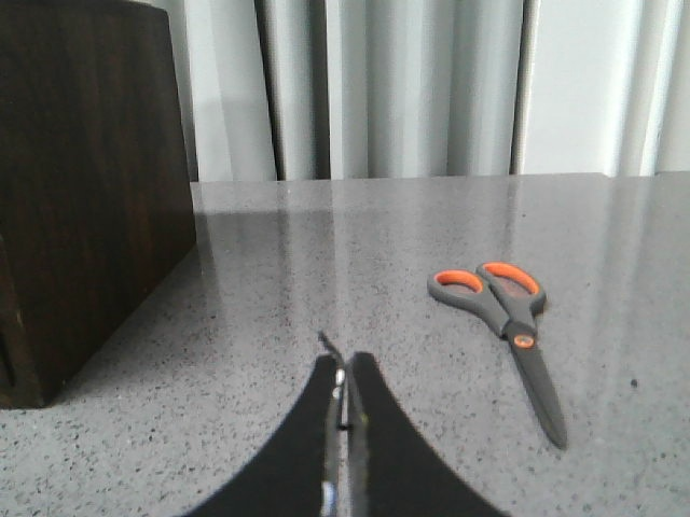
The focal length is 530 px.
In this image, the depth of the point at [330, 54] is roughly 0.67 m.
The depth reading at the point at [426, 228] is 0.53 m.
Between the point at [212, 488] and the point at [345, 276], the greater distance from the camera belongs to the point at [345, 276].
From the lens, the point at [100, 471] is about 0.24 m away.
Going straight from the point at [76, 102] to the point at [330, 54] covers 0.43 m.
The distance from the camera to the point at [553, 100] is 0.70 m.
